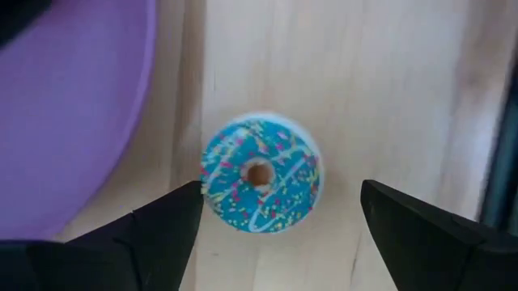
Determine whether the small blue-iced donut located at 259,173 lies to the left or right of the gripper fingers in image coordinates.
left
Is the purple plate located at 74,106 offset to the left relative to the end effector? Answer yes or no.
Yes
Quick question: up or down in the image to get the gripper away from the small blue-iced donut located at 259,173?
down
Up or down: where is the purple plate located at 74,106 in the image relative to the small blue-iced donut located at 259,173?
up
